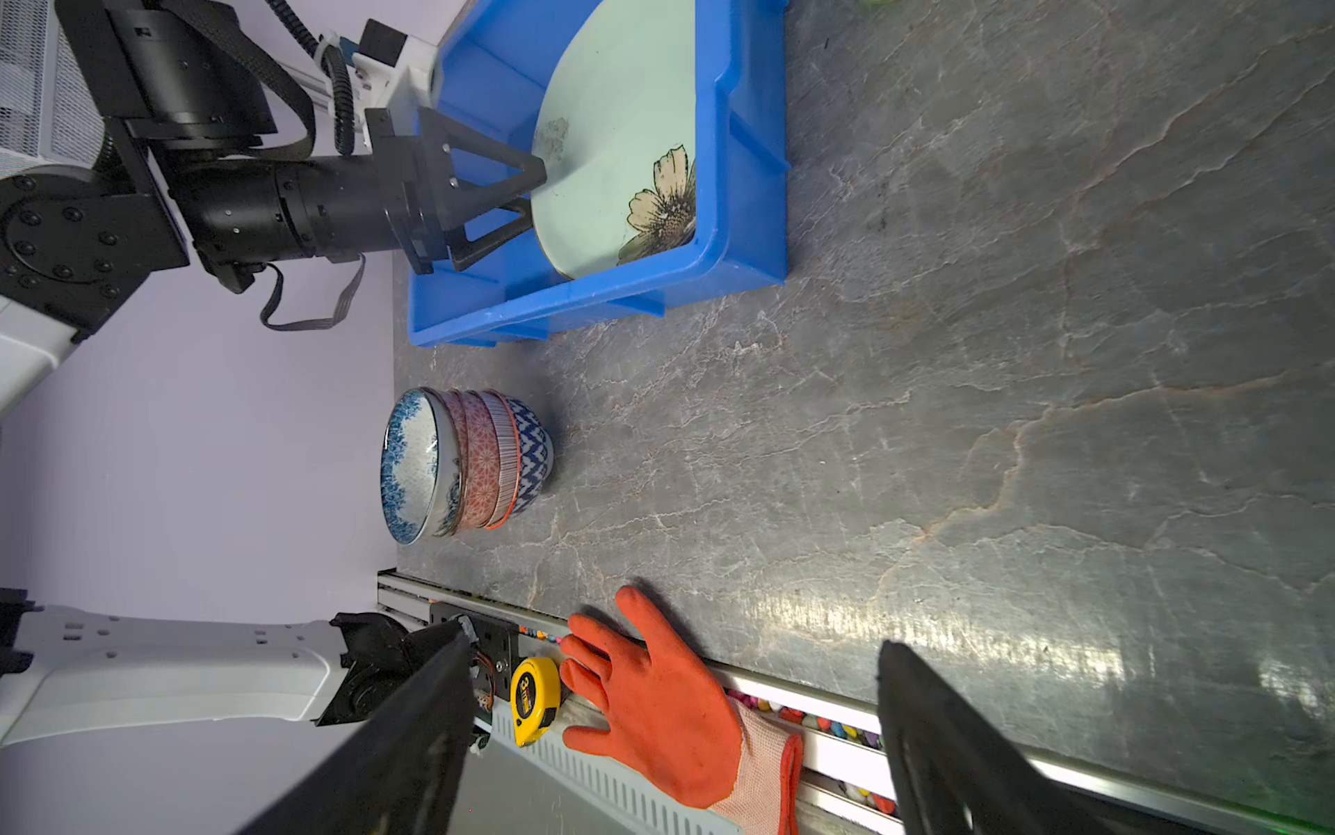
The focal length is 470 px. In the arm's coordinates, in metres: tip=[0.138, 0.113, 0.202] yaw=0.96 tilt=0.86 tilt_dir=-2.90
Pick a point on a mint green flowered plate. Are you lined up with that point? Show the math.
Mint green flowered plate: at (621, 122)
Where the gripper would land, going straight down: (919, 524)
Offset right in the image ≈ -0.188 m
Offset up in the image ≈ 0.261 m
Image right, in the arm's axes = (cos(yaw), sin(yaw)) = (cos(0.96), sin(0.96)) = (0.574, 0.819)
Image up, in the arm's axes = (-sin(yaw), cos(yaw)) = (-0.819, 0.574)
Move = offset right * image right + offset up * image up = -0.188 * (0.574, 0.819) + 0.261 * (-0.819, 0.574) = (-0.322, -0.004) m
Target = tip + move = (0.138, 0.113) + (-0.322, -0.004) = (-0.184, 0.109) m
Distance to move = sqrt((-0.322)^2 + (-0.004)^2) = 0.322 m
Lined up (within 0.02 m)? 0.322 >= 0.02, so no
